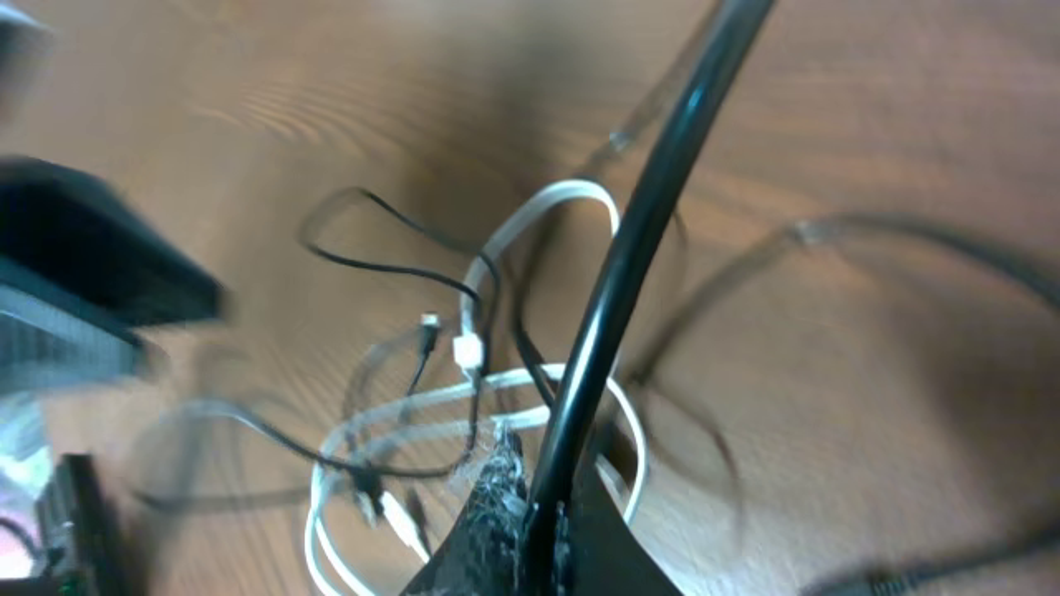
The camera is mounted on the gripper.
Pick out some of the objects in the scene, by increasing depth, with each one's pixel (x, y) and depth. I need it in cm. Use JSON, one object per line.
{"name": "white cable", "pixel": [554, 194], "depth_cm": 29.9}
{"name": "thin black cable", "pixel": [247, 418], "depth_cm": 40.3}

